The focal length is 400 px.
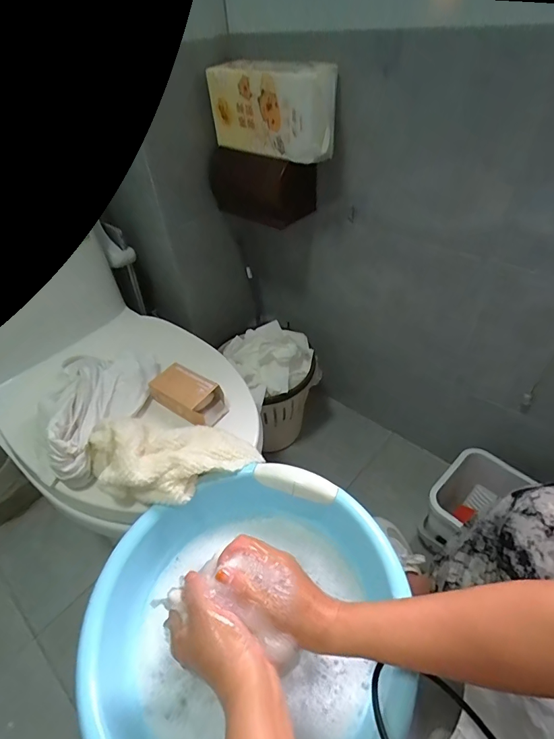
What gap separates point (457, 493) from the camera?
0.960 metres

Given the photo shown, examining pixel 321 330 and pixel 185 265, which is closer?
pixel 185 265

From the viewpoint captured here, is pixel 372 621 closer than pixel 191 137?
Yes

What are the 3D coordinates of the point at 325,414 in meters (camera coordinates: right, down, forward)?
(0.149, 0.136, 1.215)

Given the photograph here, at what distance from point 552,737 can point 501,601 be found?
19.8 cm

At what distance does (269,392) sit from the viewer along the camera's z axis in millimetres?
894

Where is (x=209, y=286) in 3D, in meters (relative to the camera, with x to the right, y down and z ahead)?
(-0.164, -0.201, 0.966)

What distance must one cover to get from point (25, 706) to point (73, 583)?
0.688 feet

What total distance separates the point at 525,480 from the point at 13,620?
110.3 cm

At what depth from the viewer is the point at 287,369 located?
0.916 m

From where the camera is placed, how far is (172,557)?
0.524 meters

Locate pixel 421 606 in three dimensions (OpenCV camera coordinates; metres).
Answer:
(0.123, 0.202, 0.341)

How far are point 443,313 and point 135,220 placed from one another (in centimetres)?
72.5

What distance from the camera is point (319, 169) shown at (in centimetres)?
78.7

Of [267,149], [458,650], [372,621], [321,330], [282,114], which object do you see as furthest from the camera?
[321,330]

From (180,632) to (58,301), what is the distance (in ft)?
2.420

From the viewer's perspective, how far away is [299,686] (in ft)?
1.427

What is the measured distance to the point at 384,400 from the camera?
3.519ft

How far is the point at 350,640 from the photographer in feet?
1.118

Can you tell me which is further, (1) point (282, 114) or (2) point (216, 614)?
(1) point (282, 114)

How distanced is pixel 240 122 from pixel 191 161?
0.457ft

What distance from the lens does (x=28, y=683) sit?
0.772m

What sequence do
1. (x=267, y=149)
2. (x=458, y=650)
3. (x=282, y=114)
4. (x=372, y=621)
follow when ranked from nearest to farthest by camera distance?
(x=458, y=650)
(x=372, y=621)
(x=282, y=114)
(x=267, y=149)
